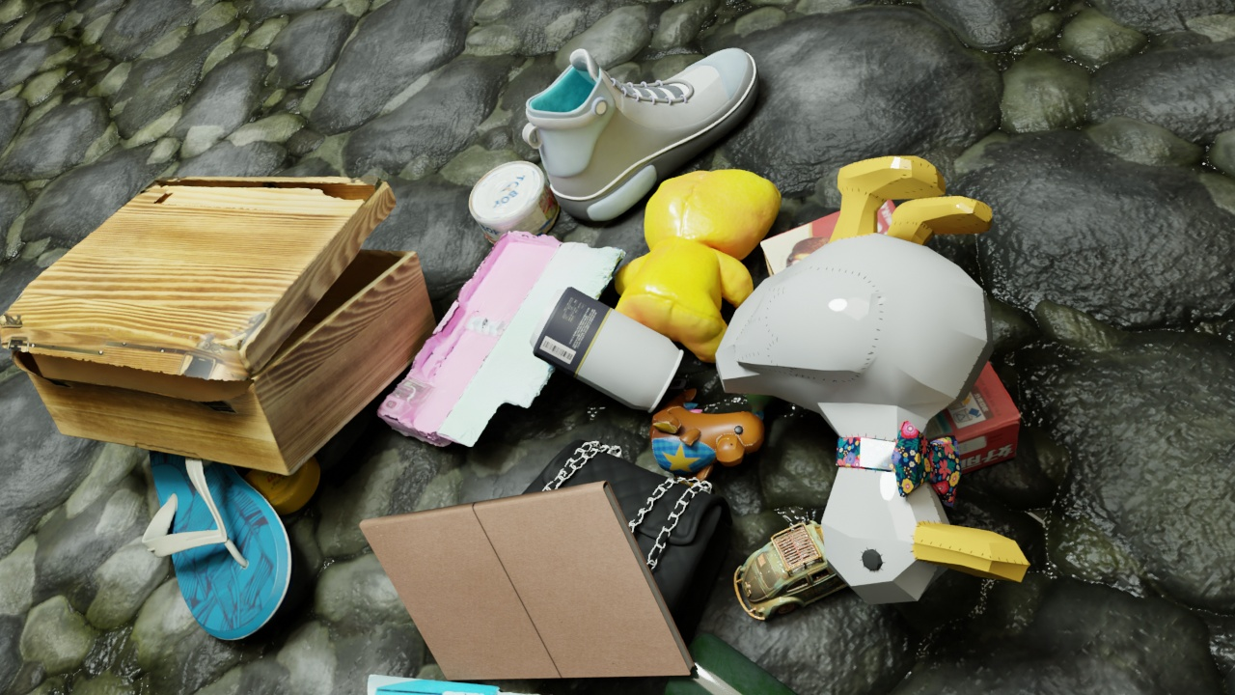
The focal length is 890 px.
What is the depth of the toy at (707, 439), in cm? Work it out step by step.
Edge pixels: (649, 433), (764, 433)
Physical span ≈ 9.1 cm
Apparent span = 764 − 649 = 115 px
Depth = focal length × physical span ÷ apparent span = 890 × 9.1 ÷ 115 = 70.4 cm
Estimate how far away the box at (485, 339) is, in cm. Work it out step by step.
Edge pixels: (571, 243), (430, 444)
Physical span ≈ 22.3 cm
Apparent span = √((571 − 430)² + (444 − 243)²) = 246 px
Depth = focal length × physical span ÷ apparent span = 890 × 22.3 ÷ 246 = 80.7 cm
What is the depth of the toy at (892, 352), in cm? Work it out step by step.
Edge pixels: (850, 163), (895, 603)
Physical span ≈ 28.6 cm
Apparent span = √((895 − 850)² + (603 − 163)²) = 442 px
Depth = focal length × physical span ÷ apparent span = 890 × 28.6 ÷ 442 = 57.6 cm
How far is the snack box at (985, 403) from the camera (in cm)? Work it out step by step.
Edge pixels: (820, 219), (972, 471)
Physical span ≈ 23.0 cm
Apparent span = √((972 − 820)² + (471 − 219)²) = 294 px
Depth = focal length × physical span ÷ apparent span = 890 × 23.0 ÷ 294 = 69.6 cm
